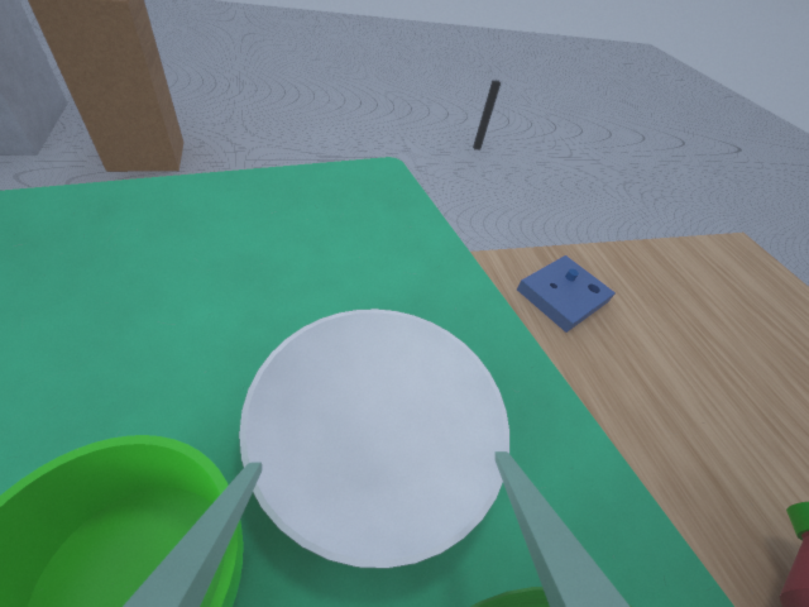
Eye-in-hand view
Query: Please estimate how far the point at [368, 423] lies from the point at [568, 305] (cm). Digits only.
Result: 19.1
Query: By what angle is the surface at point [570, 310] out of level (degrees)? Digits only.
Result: 1
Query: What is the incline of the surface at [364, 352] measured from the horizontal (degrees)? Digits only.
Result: 30
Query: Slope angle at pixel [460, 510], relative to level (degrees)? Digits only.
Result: 46
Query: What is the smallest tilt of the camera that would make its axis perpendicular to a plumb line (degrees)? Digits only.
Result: 48
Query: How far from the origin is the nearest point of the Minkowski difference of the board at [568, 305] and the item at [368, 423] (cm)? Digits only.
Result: 10.2
